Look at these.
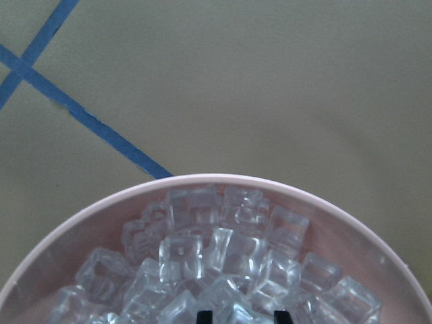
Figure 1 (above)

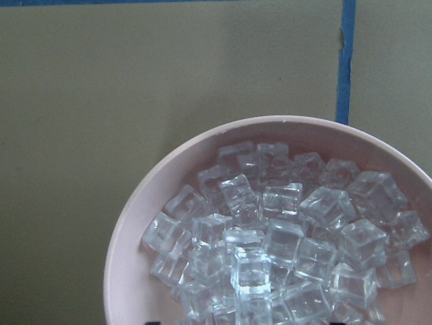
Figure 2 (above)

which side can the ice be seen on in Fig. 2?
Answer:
right
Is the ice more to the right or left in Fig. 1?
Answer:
left
